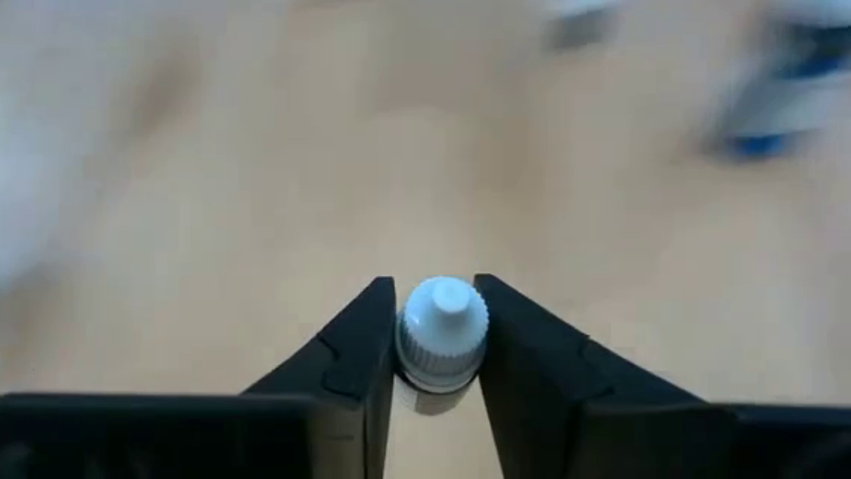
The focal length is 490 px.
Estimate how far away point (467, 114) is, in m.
0.28
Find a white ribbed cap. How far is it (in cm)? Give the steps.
Location: (440, 367)
Endpoints: (442, 277), (442, 394)
Span in the image = 394 − 277 = 117 px
True span ≈ 2.2 cm
Depth = focal length × true span ÷ span in the image = 490 × 2.2 ÷ 117 = 9.2 cm
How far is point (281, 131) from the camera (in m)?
0.31
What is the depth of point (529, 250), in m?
0.24
